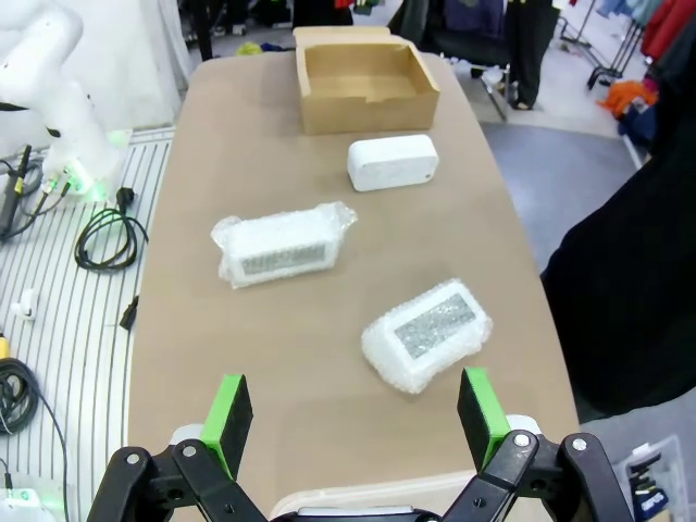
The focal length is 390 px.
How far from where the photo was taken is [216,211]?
59.2 centimetres

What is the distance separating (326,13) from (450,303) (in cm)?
171.9

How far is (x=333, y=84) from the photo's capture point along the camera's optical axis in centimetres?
76.7

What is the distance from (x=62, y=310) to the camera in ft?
2.054

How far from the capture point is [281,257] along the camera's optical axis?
0.491m

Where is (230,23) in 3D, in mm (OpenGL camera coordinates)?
(-848, 1760, -2373)

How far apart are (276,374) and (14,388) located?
20.98 inches

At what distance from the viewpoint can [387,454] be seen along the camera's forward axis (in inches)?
17.03

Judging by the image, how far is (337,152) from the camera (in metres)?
0.668

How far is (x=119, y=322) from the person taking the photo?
62.3 centimetres

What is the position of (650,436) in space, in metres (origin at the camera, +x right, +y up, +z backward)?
(1.361, -0.753, -1.294)

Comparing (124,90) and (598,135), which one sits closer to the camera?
(124,90)

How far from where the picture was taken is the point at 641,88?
2.162 meters

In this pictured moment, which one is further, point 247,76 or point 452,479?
point 247,76

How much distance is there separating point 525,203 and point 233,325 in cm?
173.2

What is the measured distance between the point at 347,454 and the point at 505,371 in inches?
9.16

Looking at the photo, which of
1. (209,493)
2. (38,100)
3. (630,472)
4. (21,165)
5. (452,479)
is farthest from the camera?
(630,472)

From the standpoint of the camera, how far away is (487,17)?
1882 millimetres

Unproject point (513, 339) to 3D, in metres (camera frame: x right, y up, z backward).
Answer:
(0.230, -0.098, -0.514)

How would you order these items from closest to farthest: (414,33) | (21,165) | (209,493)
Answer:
(209,493)
(21,165)
(414,33)

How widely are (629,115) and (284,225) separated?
111.20 inches

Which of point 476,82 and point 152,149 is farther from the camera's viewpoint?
point 476,82

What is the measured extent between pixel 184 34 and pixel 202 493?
3040 mm
